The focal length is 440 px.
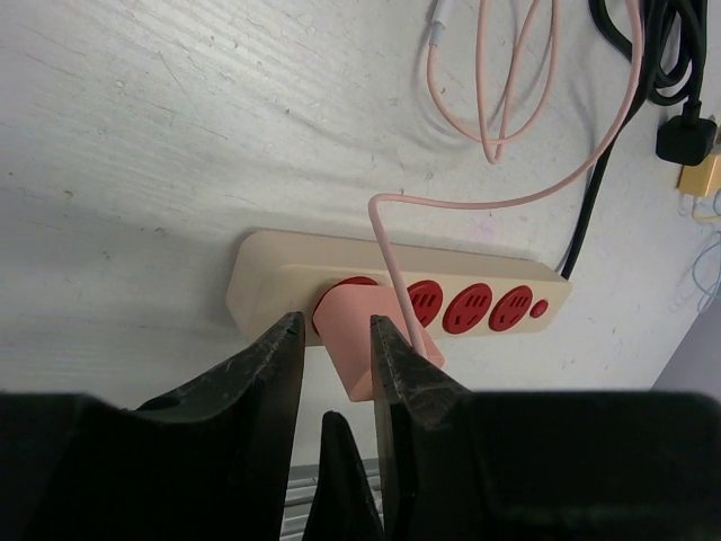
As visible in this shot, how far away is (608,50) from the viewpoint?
287 mm

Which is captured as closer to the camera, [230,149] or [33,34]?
[33,34]

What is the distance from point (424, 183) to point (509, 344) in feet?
0.64

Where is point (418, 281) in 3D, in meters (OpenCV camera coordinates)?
(0.034, 0.003, 0.226)

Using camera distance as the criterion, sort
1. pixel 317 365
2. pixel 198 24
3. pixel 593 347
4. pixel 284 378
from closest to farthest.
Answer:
1. pixel 284 378
2. pixel 198 24
3. pixel 317 365
4. pixel 593 347

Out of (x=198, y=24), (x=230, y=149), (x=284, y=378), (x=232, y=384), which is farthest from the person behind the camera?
(x=230, y=149)

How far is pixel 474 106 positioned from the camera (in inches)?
9.61

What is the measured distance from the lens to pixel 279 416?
0.332 ft

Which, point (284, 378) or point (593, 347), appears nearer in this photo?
point (284, 378)

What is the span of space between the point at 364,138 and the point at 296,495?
0.26 m

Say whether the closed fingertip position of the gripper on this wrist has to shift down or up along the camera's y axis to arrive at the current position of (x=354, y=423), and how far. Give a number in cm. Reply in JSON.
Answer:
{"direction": "down", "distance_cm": 8.5}

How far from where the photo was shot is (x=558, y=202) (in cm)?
32.9

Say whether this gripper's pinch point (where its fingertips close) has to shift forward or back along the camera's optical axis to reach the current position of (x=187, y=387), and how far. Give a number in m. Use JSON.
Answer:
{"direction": "back", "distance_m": 0.063}

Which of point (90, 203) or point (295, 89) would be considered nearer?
point (90, 203)

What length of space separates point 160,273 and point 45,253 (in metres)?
0.04

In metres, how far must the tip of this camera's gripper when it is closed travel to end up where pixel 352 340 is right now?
0.03

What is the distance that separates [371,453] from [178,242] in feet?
0.74

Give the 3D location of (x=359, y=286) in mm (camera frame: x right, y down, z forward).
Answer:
(3, 5, 195)

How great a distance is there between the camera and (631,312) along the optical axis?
504mm

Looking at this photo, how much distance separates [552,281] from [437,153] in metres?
0.14

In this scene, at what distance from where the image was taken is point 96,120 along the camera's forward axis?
0.15 metres

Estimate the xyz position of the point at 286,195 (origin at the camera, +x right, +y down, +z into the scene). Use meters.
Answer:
(-0.030, -0.037, 0.204)

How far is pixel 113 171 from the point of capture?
16.2 centimetres

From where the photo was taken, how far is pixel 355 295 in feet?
0.62

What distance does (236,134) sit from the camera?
180mm

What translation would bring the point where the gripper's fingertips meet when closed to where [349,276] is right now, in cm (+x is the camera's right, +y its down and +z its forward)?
(0.4, -1.6, 4.9)

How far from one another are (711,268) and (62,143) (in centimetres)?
75.1
